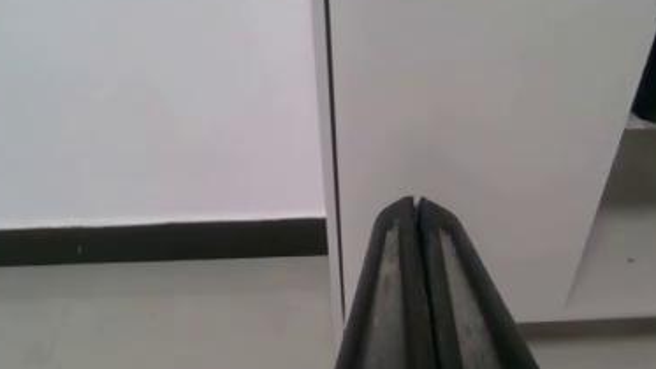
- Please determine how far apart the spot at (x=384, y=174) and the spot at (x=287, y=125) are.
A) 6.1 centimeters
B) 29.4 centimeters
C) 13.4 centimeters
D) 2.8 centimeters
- B
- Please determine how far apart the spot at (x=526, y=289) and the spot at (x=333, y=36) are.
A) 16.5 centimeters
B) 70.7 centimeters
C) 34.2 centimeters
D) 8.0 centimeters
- C
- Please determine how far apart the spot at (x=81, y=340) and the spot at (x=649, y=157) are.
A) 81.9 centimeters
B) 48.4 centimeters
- A
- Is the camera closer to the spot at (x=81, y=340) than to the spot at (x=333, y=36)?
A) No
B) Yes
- A
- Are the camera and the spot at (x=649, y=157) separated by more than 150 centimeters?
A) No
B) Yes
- A
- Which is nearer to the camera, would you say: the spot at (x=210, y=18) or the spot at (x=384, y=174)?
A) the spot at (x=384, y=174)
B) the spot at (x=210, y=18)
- A
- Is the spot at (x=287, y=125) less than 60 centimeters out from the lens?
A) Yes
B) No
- B
